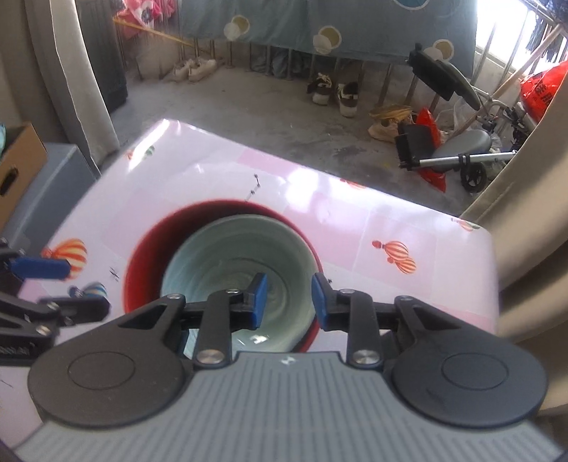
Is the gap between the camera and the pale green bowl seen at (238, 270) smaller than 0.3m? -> Yes.
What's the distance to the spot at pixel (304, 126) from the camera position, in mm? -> 1274
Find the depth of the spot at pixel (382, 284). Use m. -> 0.299
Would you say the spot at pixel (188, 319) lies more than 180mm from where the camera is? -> No.
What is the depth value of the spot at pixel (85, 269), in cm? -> 28.0
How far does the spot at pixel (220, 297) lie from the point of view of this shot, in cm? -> 8.9
